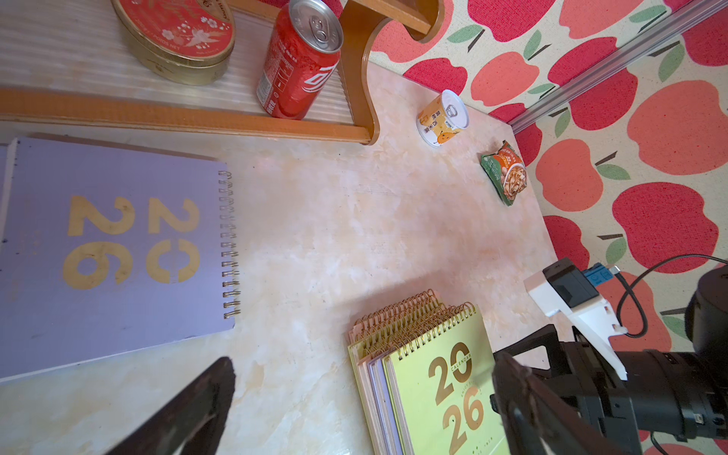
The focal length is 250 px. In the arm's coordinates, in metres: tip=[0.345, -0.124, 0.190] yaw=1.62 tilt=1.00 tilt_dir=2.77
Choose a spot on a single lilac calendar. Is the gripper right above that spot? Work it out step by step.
Single lilac calendar: pixel (113, 243)
Where the gripper would land: (256, 351)
Offset right in the image ≈ -0.117 m
Offset up in the image ≈ 0.072 m
Image right, in the arm's axes = (cos(yaw), sin(yaw)) = (cos(1.62), sin(1.62)) = (-0.049, 0.999)
Image up, in the arm's axes = (-sin(yaw), cos(yaw)) = (-0.999, -0.049)
Move = offset right * image right + offset up * image up = -0.117 * (-0.049, 0.999) + 0.072 * (-0.999, -0.049) = (-0.066, -0.120) m
Goal = tip + move = (0.345, -0.124) + (-0.066, -0.120) = (0.279, -0.244) m
Distance to move = sqrt((-0.066)^2 + (-0.120)^2) = 0.137 m
Lined up (within 0.02 m)? 0.137 >= 0.02, so no
